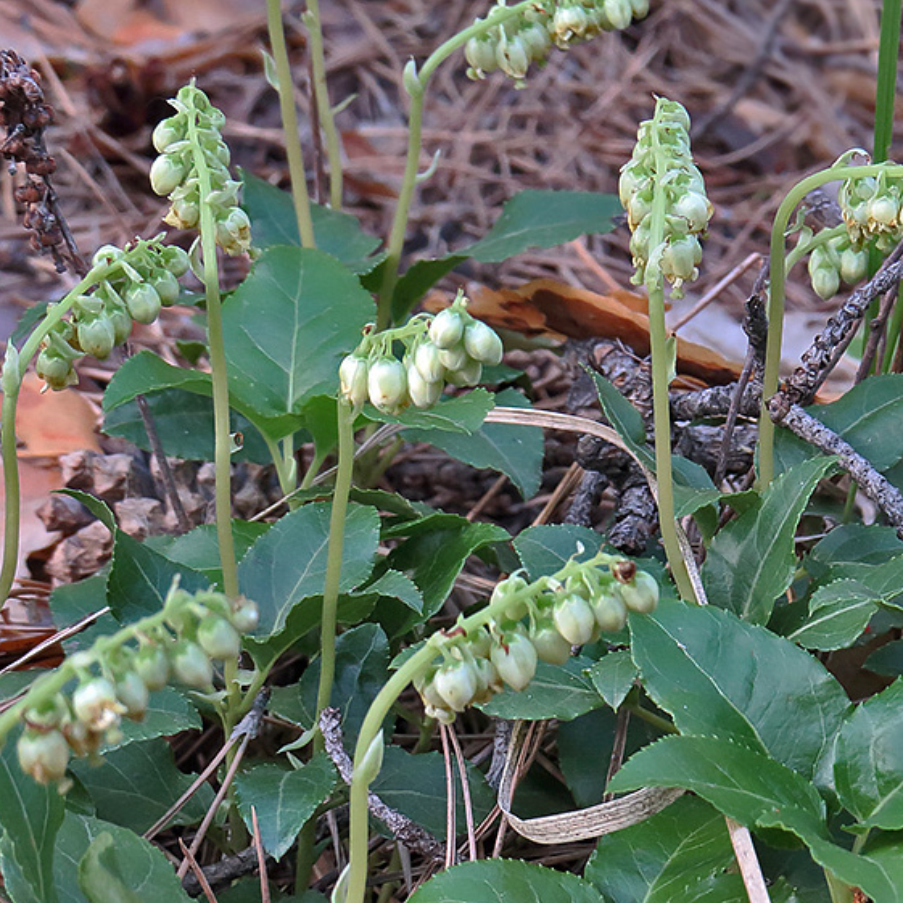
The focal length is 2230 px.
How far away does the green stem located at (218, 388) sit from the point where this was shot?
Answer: 33.5 cm, roughly.
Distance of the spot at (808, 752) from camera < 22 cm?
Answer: No
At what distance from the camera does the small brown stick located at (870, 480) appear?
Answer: 36.4 cm from the camera.
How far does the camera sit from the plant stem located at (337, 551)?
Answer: About 32.4 cm from the camera.
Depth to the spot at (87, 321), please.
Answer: The camera is 31.4 cm from the spot at (87, 321).
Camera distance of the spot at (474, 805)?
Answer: That's 34.5 cm.
